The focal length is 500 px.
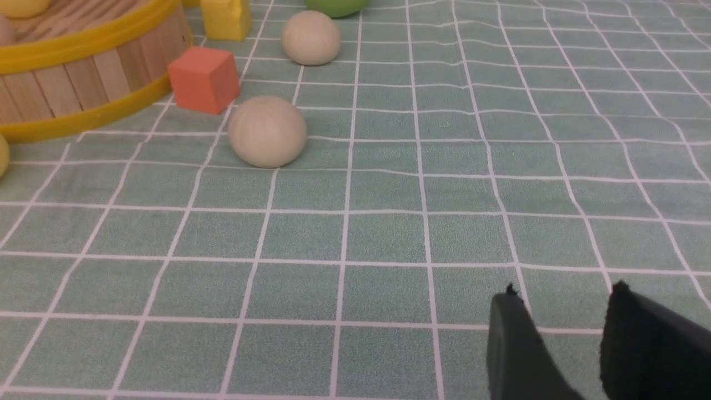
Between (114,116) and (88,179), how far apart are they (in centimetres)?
5.8

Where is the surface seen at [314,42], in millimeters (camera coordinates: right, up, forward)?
(-44, 141, 425)

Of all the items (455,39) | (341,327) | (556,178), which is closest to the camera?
(341,327)

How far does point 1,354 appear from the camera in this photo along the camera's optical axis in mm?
240

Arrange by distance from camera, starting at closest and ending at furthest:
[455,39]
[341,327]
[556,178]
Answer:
[341,327], [556,178], [455,39]

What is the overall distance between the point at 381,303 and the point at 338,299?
0.02 m

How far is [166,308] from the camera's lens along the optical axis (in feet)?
0.83

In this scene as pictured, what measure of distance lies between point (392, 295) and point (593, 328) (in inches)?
3.67

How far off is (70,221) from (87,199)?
0.072 feet

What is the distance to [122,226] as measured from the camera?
0.990ft

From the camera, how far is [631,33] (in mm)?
470

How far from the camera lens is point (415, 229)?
28.3 centimetres

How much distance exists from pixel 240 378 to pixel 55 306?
0.11 metres

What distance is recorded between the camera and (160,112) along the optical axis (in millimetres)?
398

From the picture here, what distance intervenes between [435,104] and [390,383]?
0.759ft

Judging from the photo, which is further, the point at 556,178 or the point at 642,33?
the point at 642,33

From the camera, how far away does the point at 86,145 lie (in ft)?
1.21

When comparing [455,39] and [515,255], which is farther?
[455,39]

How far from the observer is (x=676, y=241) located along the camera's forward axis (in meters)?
0.27

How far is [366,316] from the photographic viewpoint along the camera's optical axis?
0.789ft

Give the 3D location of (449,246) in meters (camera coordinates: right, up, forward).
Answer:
(0.045, -0.020, 0.271)

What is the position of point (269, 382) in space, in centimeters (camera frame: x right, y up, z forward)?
(-4.2, -7.5, 21.9)
